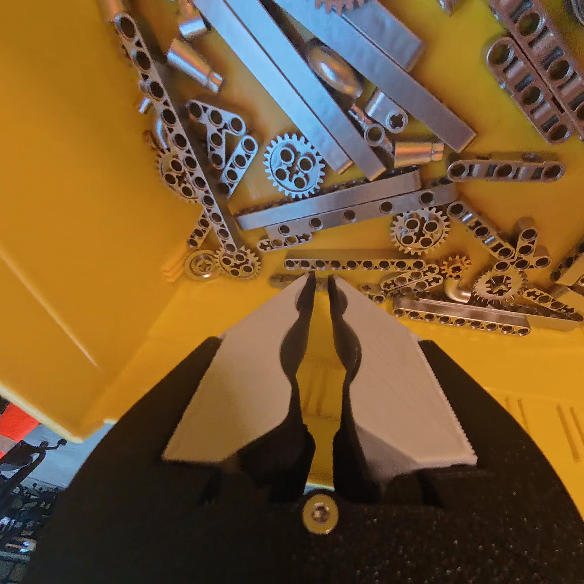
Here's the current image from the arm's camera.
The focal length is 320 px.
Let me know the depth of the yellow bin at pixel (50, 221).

11.2 cm

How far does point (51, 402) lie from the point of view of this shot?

12.5 cm

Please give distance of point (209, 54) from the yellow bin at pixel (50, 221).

7.7 cm

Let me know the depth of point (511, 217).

12.7 cm

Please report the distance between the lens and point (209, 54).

12.0 cm

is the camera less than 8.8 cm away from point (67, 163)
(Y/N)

N

